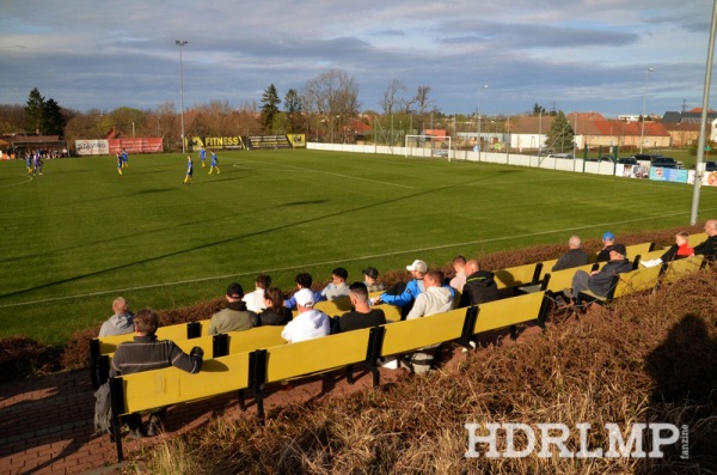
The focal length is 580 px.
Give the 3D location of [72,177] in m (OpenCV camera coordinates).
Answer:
(-19.18, -4.00, 39.16)

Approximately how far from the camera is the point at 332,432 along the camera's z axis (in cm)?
481

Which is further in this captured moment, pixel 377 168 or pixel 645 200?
pixel 377 168

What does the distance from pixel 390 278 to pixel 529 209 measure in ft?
50.7

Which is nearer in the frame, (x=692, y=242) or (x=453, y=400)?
(x=453, y=400)

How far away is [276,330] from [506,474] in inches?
143

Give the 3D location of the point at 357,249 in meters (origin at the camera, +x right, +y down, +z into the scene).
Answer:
(-0.02, 0.35, 17.09)

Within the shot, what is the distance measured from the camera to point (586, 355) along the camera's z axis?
18.7ft

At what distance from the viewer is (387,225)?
21.0 meters

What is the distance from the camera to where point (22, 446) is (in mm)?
5750

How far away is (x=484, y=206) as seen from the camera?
25.8 metres

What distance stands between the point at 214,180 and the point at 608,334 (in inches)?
1303

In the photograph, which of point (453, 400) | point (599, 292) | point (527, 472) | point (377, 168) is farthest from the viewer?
point (377, 168)

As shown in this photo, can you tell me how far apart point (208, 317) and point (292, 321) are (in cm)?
305

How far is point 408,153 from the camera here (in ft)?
211

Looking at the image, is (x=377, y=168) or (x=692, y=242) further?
(x=377, y=168)

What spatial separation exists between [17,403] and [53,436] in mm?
1233

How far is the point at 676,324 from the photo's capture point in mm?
6117

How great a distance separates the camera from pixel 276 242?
59.2 feet

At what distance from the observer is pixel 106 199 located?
28.0 meters

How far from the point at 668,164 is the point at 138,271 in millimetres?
43506

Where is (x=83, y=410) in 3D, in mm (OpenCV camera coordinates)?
(-3108, 1955, 6594)

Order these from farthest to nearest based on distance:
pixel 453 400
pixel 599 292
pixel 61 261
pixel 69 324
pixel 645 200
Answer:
pixel 645 200
pixel 61 261
pixel 69 324
pixel 599 292
pixel 453 400
